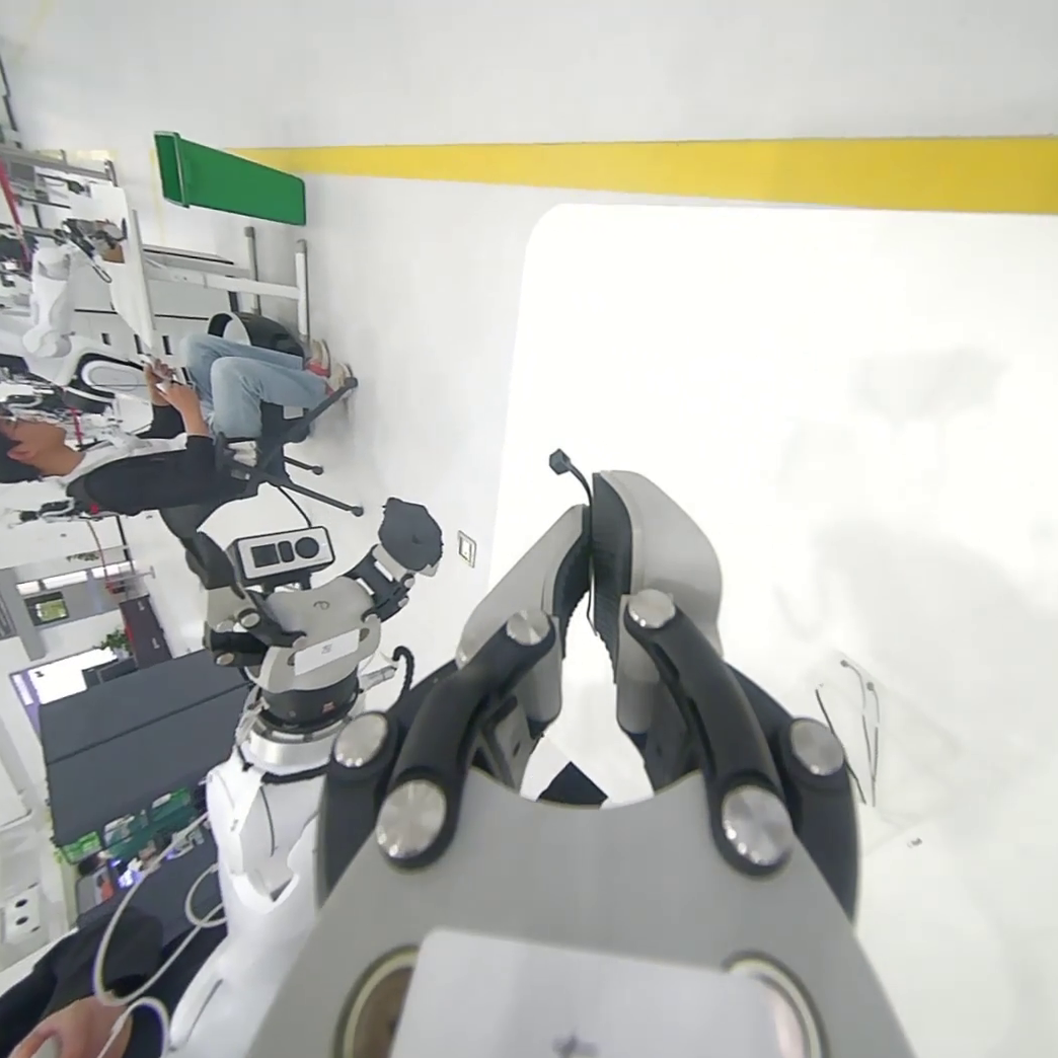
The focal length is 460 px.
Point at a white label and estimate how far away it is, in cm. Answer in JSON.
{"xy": [570, 1005], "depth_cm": 4.3}
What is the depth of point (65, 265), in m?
1.94
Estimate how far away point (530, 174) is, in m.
1.24
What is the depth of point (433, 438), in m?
1.80
